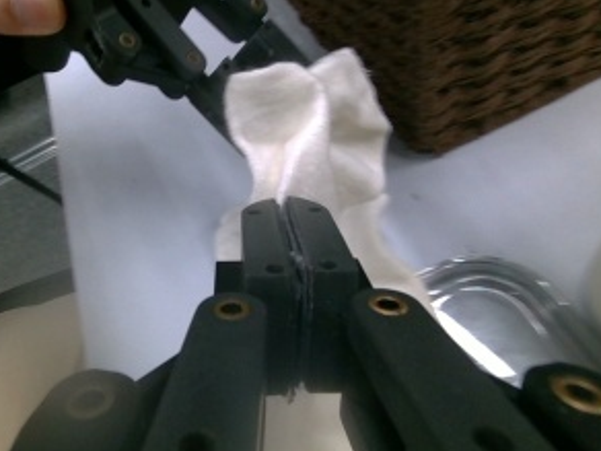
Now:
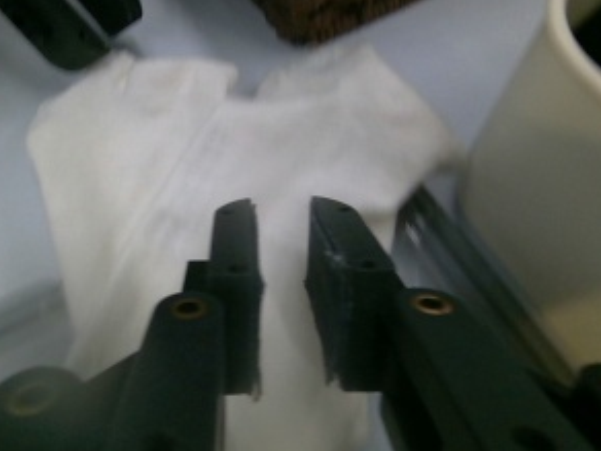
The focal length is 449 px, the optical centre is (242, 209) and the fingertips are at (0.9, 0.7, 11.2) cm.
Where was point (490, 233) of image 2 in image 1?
out of view
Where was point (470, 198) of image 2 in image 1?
[595, 297]
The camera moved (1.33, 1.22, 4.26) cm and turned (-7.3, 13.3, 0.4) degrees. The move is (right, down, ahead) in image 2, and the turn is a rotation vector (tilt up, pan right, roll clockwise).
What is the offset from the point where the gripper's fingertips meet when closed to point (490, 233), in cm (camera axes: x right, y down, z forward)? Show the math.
Match in image 1: out of view, so can't triangulate
Depth: about 13.6 cm
Right of the camera = (x - centre x) * depth / focal length = (490 - 242) * 13.6 / 449 = 7.5 cm
Down from the camera = (y - centre y) * depth / focal length = (233 - 209) * 13.6 / 449 = 0.7 cm
From the fingertips = (right, down, depth) - fingertips = (7.5, 0.7, 13.6) - (0.9, 0.7, 11.2) = (6.6, 0.0, 2.4) cm
Would the fingertips close on that exact spot? no
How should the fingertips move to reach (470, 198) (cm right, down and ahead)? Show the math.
Match in image 1: (595, 297)
Lens distortion: small
Without the rotation = (595, 297) rotated by (7.3, -13.3, -0.4) degrees = (447, 229)
Shift in y = 229 - 198 = 31 px
Pixels from centre = 229 - 209 = 20 px
Depth = (focal length * move down - pixels from centre * move ahead) / shift = (449 * 1.22 - 20 * 4.26) / 31 = (547.78 - 85.2) / 31 = 462.58 / 31 = 14.9 cm
Right of the camera = (x - centre x) * depth / focal length = (470 - 242) * 14.9 / 449 = 7.6 cm
Down from the camera = (y - centre y) * depth / focal length = (198 - 209) * 14.9 / 449 = -0.4 cm
From the fingertips = (right, down, depth) - fingertips = (7.6, -0.4, 14.9) - (0.9, 0.7, 11.2) = (6.7, -1.1, 3.7) cm
Would the fingertips close on that exact spot? no
